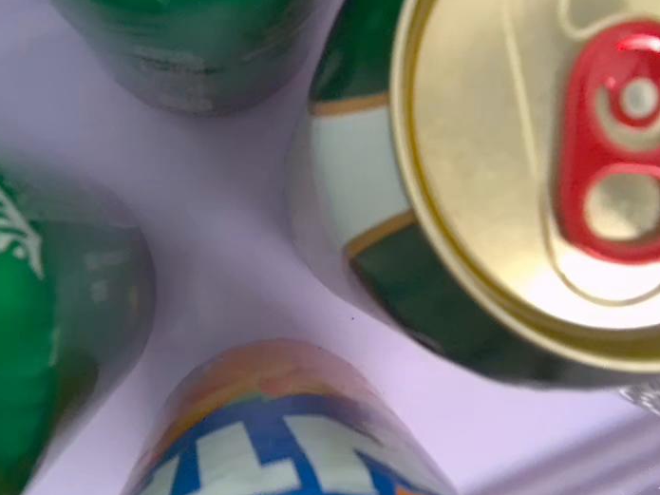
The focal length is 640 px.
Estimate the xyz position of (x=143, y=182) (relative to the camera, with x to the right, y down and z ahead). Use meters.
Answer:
(-0.051, -0.016, 0.169)

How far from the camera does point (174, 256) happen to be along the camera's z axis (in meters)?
0.17

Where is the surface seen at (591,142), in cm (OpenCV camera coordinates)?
(2.7, -1.0, 7.1)

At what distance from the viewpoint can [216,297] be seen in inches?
6.85

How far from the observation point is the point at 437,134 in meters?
0.07

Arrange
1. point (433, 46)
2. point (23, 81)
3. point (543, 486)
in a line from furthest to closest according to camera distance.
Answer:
point (543, 486) → point (23, 81) → point (433, 46)

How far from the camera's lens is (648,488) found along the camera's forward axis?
196mm

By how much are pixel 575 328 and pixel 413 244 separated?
20mm

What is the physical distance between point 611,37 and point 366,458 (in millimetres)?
53

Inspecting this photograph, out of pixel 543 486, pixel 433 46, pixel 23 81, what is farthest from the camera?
pixel 543 486

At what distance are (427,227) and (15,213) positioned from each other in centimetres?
4.8

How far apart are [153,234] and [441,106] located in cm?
11.8

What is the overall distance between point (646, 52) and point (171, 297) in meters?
0.13

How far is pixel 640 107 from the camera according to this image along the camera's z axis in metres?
0.07

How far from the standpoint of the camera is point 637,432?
19.5cm

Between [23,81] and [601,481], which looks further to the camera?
[601,481]

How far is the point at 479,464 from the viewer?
18.8cm

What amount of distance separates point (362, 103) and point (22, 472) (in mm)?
58

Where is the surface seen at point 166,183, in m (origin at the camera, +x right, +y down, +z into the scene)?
(-0.045, -0.016, 0.170)

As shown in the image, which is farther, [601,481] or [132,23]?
[601,481]

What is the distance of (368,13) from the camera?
0.248 feet

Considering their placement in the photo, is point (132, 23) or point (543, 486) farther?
point (543, 486)

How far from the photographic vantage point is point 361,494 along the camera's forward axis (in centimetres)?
7.3
